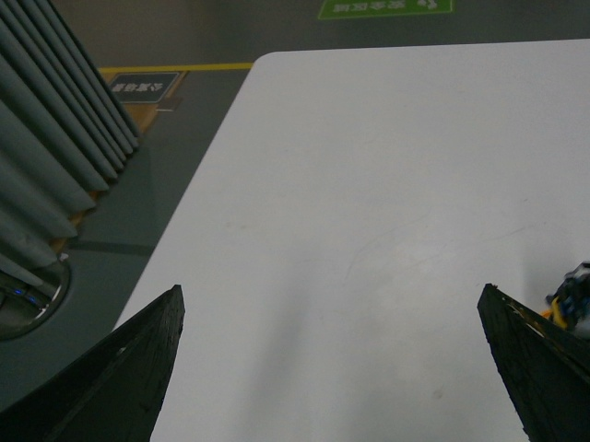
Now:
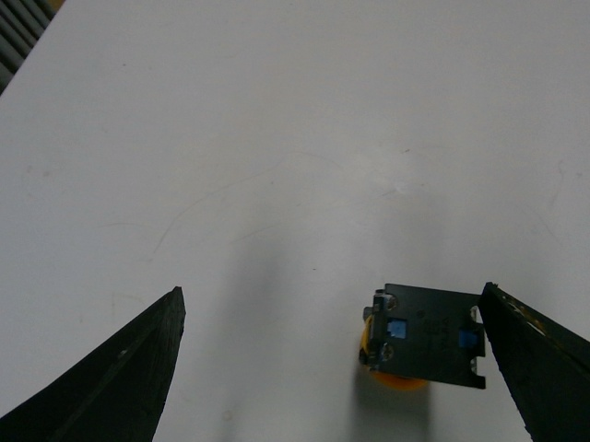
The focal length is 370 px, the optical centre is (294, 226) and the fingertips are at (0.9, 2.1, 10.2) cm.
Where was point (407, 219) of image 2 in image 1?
[539, 247]
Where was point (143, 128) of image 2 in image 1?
[313, 193]
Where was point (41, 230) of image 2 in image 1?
[249, 267]
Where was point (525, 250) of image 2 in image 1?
out of view
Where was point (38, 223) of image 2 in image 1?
[245, 262]
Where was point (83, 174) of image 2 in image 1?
[273, 226]
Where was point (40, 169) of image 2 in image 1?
[237, 224]
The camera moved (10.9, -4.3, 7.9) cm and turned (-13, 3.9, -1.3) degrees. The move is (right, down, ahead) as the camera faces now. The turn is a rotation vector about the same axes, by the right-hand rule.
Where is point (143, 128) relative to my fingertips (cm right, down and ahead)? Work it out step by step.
Match in image 1: (313, 193)
Lens distortion: small
Without the rotation = (313, 193) rotated by (13, -3.9, 1.3) degrees = (290, 105)
Shift in x = 290 - 143 = 147 px
Pixels from centre = 290 - 294 = -4 px
Depth = (focal length * move right - pixels from centre * move ahead) / shift = (370 * 10.9 - (-4) * 7.9) / 147 = (4033 - (-31.6)) / 147 = 4064.6 / 147 = 27.7 cm
Right of the camera ≈ -11.4 cm
Down from the camera ≈ -7.4 cm
Offset = (right, down, depth) - fingertips = (-11.4, -7.4, 27.7) - (0.9, 2.1, 10.2) = (-12.3, -9.5, 17.5) cm
Is that point where the fingertips would close? no
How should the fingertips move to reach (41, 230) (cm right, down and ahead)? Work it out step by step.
Match in image 1: (249, 267)
Lens distortion: small
Without the rotation = (249, 267) rotated by (13, -3.9, 1.3) degrees = (223, 181)
Shift in x = 223 - 41 = 182 px
Pixels from centre = 223 - 294 = -71 px
Depth = (focal length * move right - pixels from centre * move ahead) / shift = (370 * 10.9 - (-71) * 7.9) / 182 = (4033 - (-560.9)) / 182 = 4593.9 / 182 = 25.2 cm
Right of the camera ≈ -17.5 cm
Down from the camera ≈ 0.3 cm
Offset = (right, down, depth) - fingertips = (-17.5, 0.3, 25.2) - (0.9, 2.1, 10.2) = (-18.4, -1.8, 15.0) cm
Is that point where the fingertips would close? no
